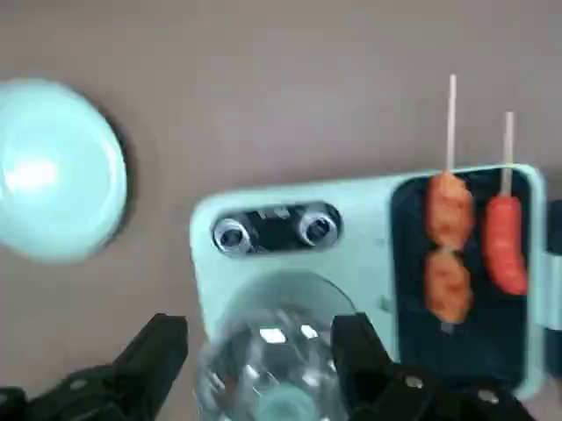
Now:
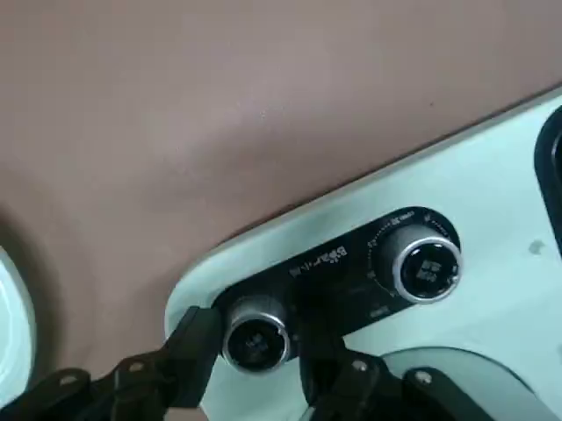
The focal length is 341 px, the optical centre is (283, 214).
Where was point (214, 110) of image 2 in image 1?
[252, 126]
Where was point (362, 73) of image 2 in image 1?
[335, 131]
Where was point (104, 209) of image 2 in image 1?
[178, 158]
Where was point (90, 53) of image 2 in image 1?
[199, 77]
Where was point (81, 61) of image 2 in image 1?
[193, 80]
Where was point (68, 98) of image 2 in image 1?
[180, 96]
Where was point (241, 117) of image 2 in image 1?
[265, 133]
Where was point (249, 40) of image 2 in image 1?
[281, 96]
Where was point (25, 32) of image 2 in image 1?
[172, 58]
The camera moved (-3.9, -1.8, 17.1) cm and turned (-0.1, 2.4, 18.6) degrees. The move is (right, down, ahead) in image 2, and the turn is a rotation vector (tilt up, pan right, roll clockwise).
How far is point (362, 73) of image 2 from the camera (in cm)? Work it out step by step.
Match in image 1: (335, 131)
Lens distortion: small
With the camera's turn undone = (335, 131) rotated by (0.1, -2.4, -18.6) degrees = (292, 121)
Parallax in x = 292 − 362 = -70 px
Pixels from centre = 292 − 283 = 9 px
Depth = (focal length × move right − pixels from centre × move ahead) ÷ parallax = (341 × (-3.9) − 9 × 17.1) ÷ (-70) = (-1329.9 − 153.9) ÷ (-70) = -1483.8 ÷ (-70) = 21.2 cm
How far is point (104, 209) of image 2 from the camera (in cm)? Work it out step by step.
Match in image 1: (178, 158)
Lens distortion: small
With the camera's turn undone = (178, 158) rotated by (0.1, -2.4, -18.6) degrees = (150, 196)
Parallax in x = 150 − 104 = 46 px
Pixels from centre = 150 − 283 = -133 px
Depth = (focal length × move right − pixels from centre × move ahead) ÷ parallax = (341 × (-3.9) − (-133) × 17.1) ÷ 46 = (-1329.9 − (-2274.3)) ÷ 46 = 944.4 ÷ 46 = 20.5 cm
